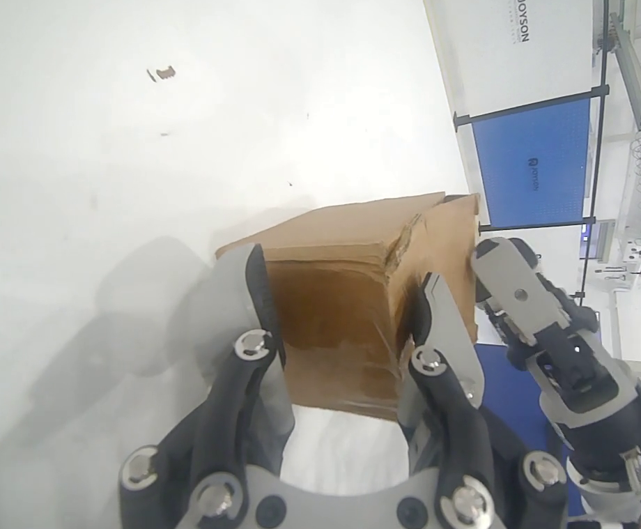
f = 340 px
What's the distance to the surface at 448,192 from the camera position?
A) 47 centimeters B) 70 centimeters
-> A) 47 centimeters
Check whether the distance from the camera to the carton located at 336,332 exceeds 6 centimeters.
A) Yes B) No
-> A) Yes
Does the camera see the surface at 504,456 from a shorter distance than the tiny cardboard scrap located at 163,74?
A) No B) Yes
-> B) Yes
